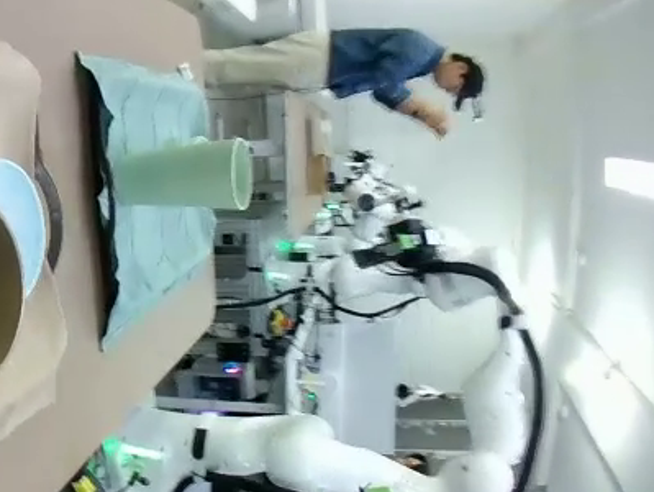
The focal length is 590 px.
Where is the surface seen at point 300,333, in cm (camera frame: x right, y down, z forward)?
(-11.9, 40.5, 272.9)

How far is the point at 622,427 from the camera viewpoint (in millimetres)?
2933

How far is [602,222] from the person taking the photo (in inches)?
131.35

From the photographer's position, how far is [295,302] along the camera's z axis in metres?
2.670

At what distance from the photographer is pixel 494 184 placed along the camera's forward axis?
199.95 inches

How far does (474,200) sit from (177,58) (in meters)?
4.467

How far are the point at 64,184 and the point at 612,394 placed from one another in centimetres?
331.9

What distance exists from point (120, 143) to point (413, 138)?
468.3cm

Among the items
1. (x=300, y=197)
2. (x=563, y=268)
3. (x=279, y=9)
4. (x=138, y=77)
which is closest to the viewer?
(x=138, y=77)

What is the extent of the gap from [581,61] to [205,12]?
2529 millimetres

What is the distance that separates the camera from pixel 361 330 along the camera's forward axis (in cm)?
274.6

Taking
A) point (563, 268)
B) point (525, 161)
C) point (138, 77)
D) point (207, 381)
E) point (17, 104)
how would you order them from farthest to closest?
1. point (525, 161)
2. point (563, 268)
3. point (207, 381)
4. point (138, 77)
5. point (17, 104)

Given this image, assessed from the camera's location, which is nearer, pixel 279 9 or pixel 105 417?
pixel 105 417

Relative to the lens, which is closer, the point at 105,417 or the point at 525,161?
the point at 105,417

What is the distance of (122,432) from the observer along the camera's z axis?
998 millimetres

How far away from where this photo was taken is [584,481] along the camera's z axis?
3.404 metres

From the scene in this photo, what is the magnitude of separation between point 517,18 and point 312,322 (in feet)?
8.909

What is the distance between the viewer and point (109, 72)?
654 mm

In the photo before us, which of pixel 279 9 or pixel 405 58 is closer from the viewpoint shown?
pixel 405 58

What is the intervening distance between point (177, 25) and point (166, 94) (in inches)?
7.12

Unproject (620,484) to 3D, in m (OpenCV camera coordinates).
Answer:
(1.676, 1.259, 2.850)

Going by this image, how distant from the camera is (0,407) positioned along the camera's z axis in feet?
1.470

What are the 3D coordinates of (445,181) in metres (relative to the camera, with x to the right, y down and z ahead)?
(1.047, -0.579, 5.179)
